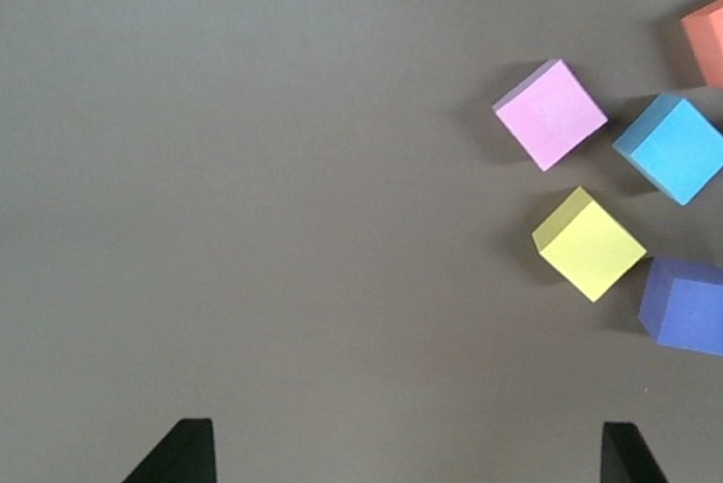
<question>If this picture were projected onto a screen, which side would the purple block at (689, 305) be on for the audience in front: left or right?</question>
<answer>Right.</answer>
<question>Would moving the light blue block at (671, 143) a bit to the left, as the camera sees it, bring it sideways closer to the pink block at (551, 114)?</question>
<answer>Yes.</answer>
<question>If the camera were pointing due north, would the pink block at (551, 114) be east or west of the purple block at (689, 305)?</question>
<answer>West.</answer>
